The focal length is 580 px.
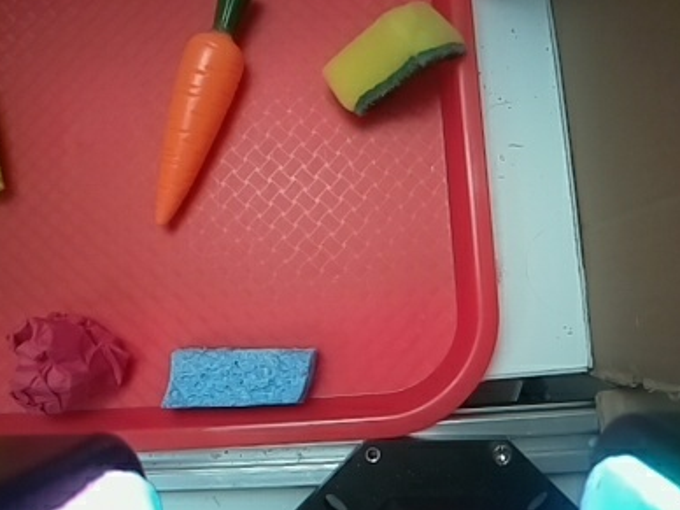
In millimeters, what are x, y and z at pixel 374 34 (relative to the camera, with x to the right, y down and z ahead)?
(17, -111, 289)

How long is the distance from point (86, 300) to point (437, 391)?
0.642 feet

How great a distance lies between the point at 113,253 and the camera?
12.59 inches

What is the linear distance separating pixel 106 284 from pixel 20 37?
15.7 cm

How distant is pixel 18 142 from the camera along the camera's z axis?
12.92 inches

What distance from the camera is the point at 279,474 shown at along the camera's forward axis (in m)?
0.30

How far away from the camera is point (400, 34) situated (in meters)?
0.28

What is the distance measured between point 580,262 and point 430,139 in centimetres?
10.6

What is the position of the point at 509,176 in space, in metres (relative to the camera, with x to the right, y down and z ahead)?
(0.092, -0.043, 0.315)

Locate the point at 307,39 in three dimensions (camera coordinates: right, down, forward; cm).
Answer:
(-1.9, -12.3, 32.8)

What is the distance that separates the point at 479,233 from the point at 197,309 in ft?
0.51

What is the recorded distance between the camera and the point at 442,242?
31.6 cm

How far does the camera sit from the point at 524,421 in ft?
0.99

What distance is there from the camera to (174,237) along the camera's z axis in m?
0.32

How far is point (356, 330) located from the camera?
1.023 ft

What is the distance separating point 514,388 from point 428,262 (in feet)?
0.27

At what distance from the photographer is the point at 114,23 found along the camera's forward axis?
0.33 m

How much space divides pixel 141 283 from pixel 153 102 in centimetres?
10.2
